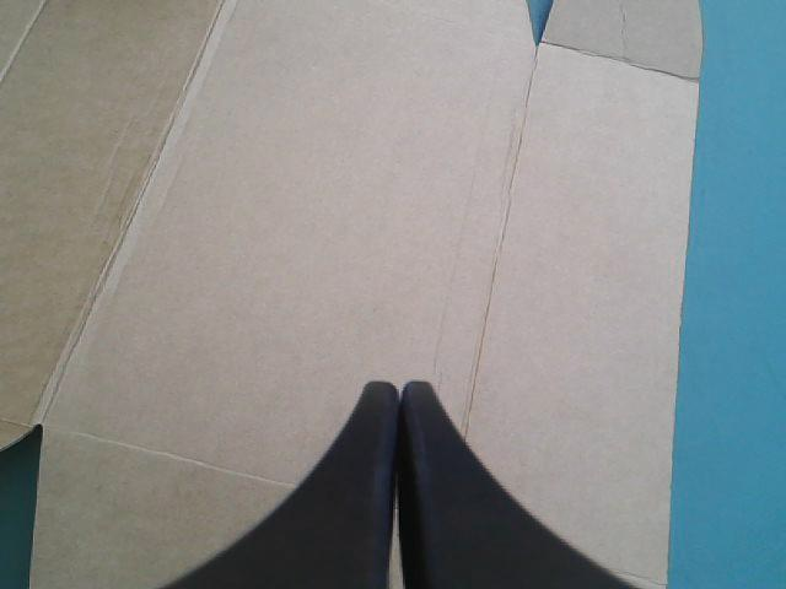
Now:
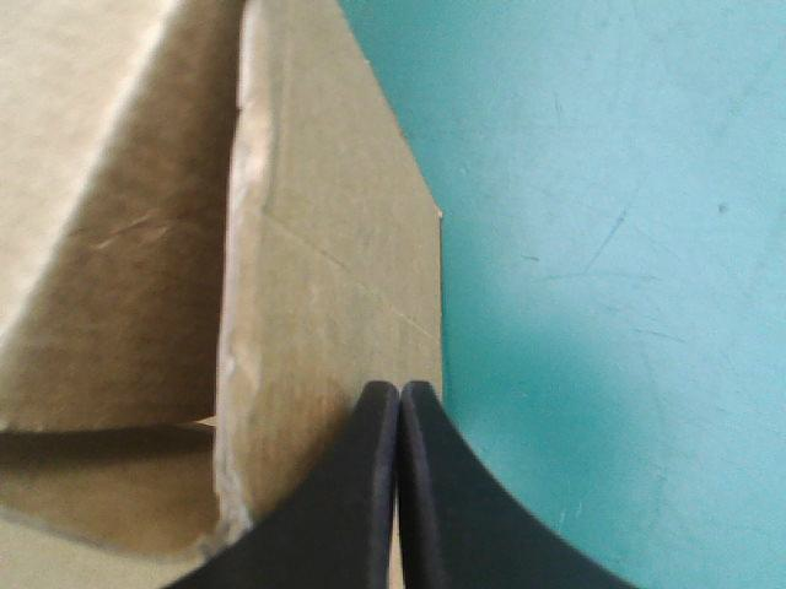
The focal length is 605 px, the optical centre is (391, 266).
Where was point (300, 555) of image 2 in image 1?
on the gripper
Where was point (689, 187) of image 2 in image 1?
[459, 108]
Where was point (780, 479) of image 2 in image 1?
[539, 288]
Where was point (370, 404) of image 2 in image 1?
on the gripper
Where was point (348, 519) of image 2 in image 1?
on the gripper
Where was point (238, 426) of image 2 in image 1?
out of view
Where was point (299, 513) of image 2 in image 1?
on the gripper
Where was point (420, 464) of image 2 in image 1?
on the gripper
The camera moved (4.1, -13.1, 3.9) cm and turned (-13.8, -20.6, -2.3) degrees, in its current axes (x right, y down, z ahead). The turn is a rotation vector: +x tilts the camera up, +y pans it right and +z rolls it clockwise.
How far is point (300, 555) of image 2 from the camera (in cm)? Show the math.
Match in image 1: it moves with the camera, so can't triangulate
Estimated depth ≈ 6.5 cm
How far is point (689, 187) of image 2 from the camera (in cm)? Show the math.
Match in image 1: (459, 108)
Lens distortion: small
Corrected for the turn = (459, 108) rotated by (13.8, 20.6, 2.3) degrees = (734, -87)
Parallax in y = -87 - 187 = -274 px
Pixels from centre = -87 - 266 = -353 px
Depth = (focal length × move down - pixels from centre × move ahead) / parallax = (605 × (-13.1) - (-353) × 3.9) / (-274) = (-7925.5 - (-1376.7)) / (-274) = -6548.8 / (-274) = 23.9 cm
